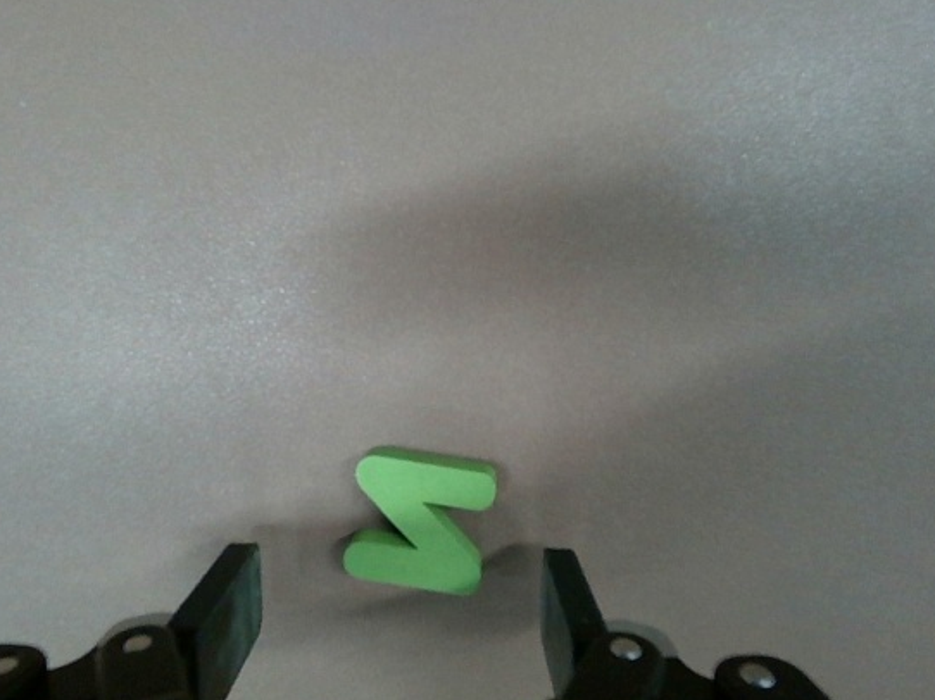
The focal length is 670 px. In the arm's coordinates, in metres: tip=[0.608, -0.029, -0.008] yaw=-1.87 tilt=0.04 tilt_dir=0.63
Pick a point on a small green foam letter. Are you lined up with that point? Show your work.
Small green foam letter: pixel (433, 557)
Going straight down, the gripper lands at: (399, 594)
Gap right in the image ≈ 0.009 m
Gap up in the image ≈ 0.013 m
Image right, in the arm's axes = (cos(yaw), sin(yaw)) = (cos(-1.87), sin(-1.87)) = (-0.295, -0.956)
Image up, in the arm's axes = (-sin(yaw), cos(yaw)) = (0.956, -0.295)
Move = gap right × image right + gap up × image up = 0.009 × (-0.295, -0.956) + 0.013 × (0.956, -0.295) = (0.010, -0.012) m
New position = tip + move = (0.608, -0.029) + (0.010, -0.012) = (0.618, -0.041) m
Length of the move = √(0.010² + (-0.012)²) = 0.016 m
Lined up (within 0.02 m)? 0.016 < 0.02, so yes
